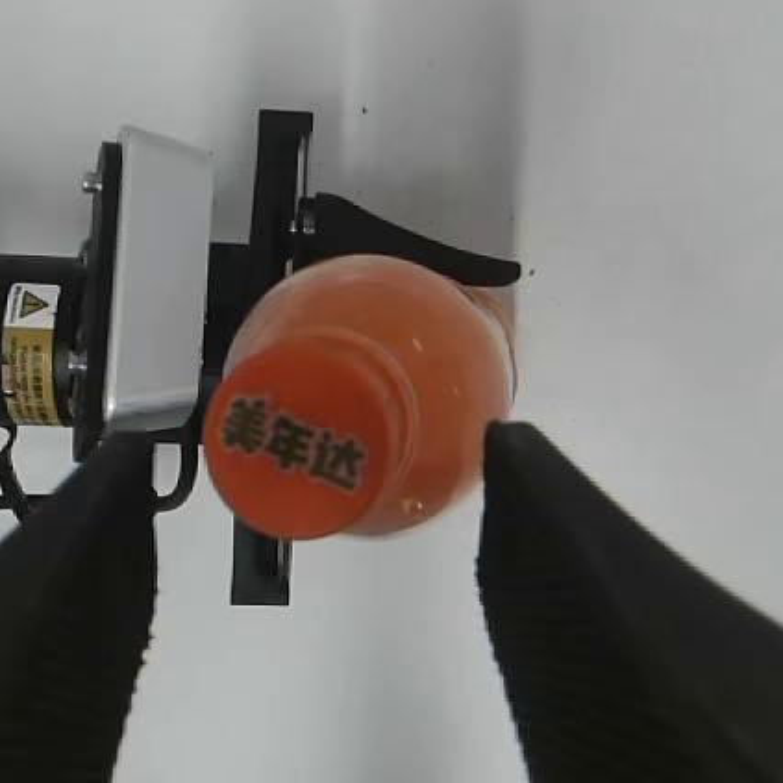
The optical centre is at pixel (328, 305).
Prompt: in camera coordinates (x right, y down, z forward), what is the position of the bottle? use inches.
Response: (0.2, 0.4, 5.2)

